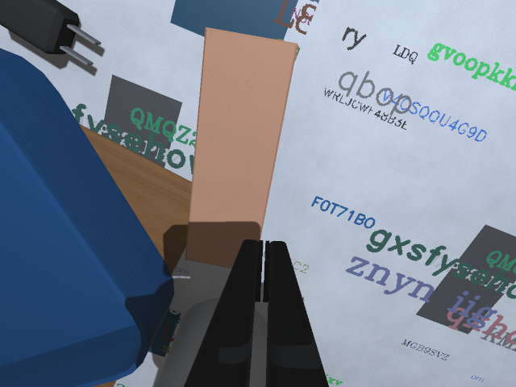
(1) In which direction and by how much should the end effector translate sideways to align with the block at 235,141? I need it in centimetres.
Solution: 1.8 centimetres left
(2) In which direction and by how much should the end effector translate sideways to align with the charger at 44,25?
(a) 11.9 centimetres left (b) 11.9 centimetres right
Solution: a
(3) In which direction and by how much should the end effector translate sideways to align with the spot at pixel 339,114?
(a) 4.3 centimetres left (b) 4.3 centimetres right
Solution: b
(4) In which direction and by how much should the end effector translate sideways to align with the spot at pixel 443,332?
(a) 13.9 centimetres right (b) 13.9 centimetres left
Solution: a
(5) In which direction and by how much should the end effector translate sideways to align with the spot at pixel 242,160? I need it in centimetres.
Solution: 1.4 centimetres left
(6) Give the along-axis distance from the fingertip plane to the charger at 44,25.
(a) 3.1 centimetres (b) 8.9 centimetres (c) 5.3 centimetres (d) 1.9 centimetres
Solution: b
